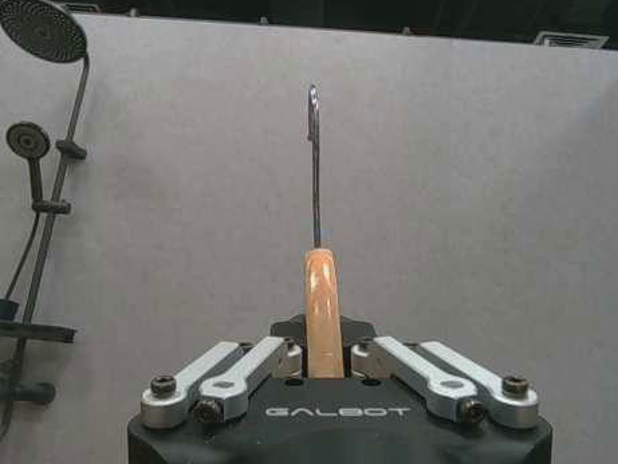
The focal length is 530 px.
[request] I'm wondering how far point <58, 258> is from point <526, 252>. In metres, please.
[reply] 1.38 m
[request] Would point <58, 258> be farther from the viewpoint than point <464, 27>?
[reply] no
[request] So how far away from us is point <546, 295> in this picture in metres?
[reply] 1.52 m
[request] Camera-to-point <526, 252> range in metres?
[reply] 1.55 m
